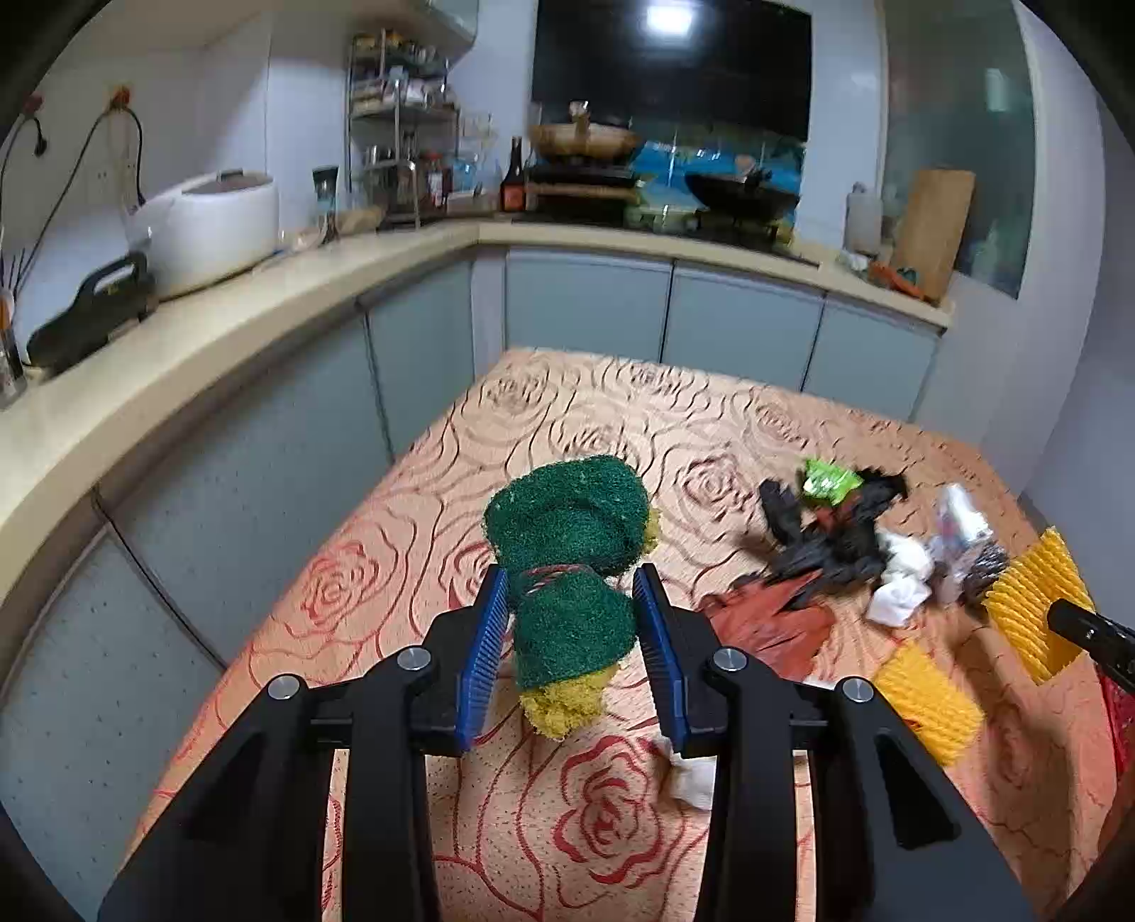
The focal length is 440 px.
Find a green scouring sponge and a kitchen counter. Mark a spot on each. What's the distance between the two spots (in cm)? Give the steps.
Green scouring sponge: pixel (567, 631), depth ≈ 10.1 cm
Kitchen counter: pixel (213, 333), depth ≈ 27.6 cm
Gap in the image plane ≈ 35.2 cm
Depth gap = 27.6 - 10.1 = 17.5 cm
Distance = √(gap in the image plane² + depth gap²) = √(35.2² + 17.5²) = 39.3 cm
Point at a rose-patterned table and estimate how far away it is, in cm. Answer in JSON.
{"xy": [553, 404], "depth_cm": 40.1}
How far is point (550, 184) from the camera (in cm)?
86.7
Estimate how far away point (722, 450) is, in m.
0.352
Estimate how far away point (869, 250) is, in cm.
104.0
